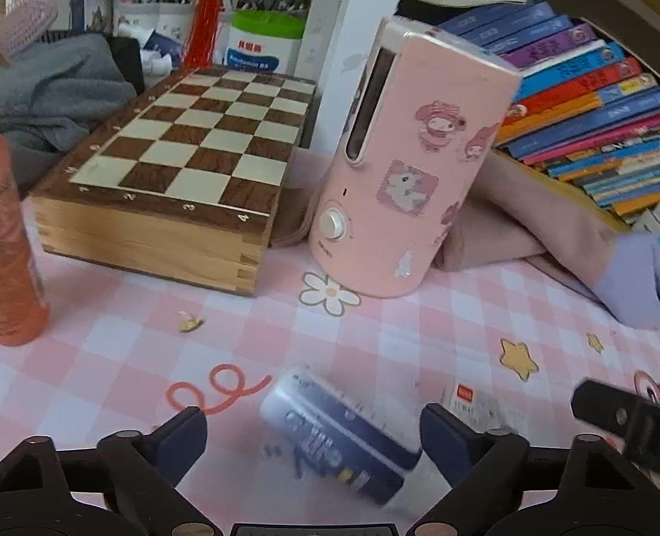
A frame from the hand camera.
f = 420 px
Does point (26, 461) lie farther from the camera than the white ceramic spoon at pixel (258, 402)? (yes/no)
White ceramic spoon not visible
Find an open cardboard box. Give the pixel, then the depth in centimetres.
Open cardboard box not visible
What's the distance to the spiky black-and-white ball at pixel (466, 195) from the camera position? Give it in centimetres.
Not in view
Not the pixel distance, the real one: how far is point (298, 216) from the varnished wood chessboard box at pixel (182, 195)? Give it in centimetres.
9.6
